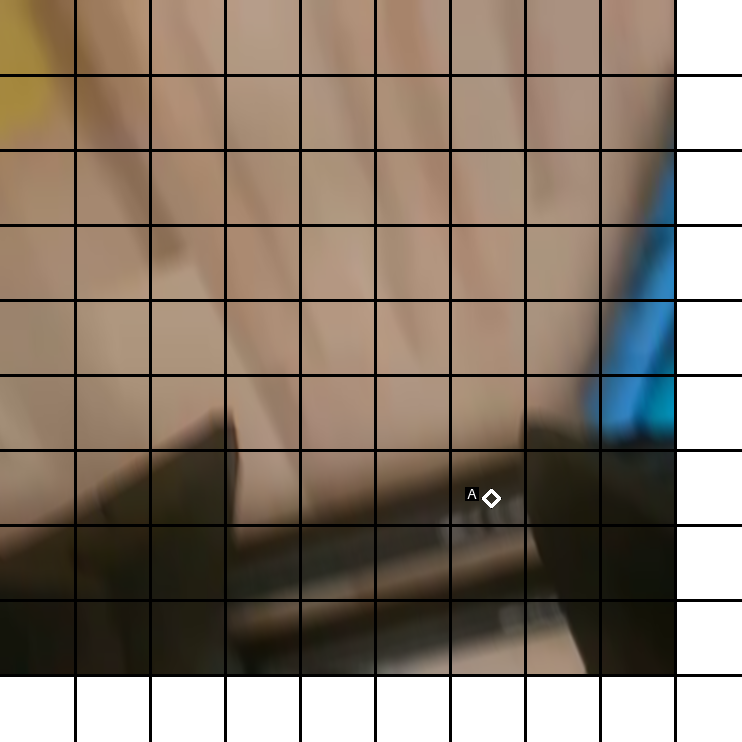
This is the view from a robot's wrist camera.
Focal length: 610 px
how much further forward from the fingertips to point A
roughly 9.4 cm
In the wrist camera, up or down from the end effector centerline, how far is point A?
down: 7.7 cm
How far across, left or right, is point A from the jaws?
right: 5.1 cm
